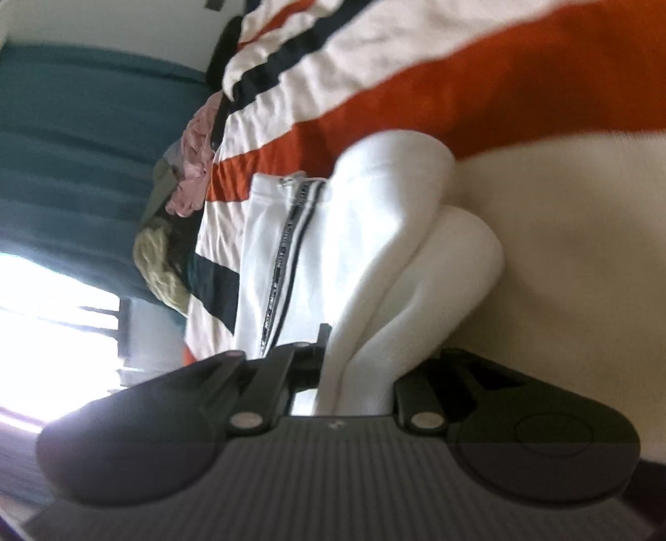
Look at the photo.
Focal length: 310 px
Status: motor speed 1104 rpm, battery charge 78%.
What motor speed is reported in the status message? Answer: The reported motor speed is 1104 rpm.
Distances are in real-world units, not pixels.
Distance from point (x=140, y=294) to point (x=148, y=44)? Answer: Taking depth into account, point (x=148, y=44) and point (x=140, y=294) are 58.3 in apart.
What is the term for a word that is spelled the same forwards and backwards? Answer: A palindrome
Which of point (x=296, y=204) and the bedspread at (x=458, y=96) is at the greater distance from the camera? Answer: Of point (x=296, y=204) and the bedspread at (x=458, y=96), the one with the larger depth is point (x=296, y=204).
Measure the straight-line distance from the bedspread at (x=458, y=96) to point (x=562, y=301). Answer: Going straight from the bedspread at (x=458, y=96) to point (x=562, y=301) covers 4.9 in.
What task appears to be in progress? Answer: Handling or folding a white garment
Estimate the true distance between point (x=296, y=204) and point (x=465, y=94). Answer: The distance from point (x=296, y=204) to point (x=465, y=94) is 6.3 in.
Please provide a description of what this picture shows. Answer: A dark gripper is positioned at a folded white cloth item with a dark zipper-like strip, which lies on a striped fabric surface in a room with a bright window and a blue curtain.
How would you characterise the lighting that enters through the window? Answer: Very bright and overexposed
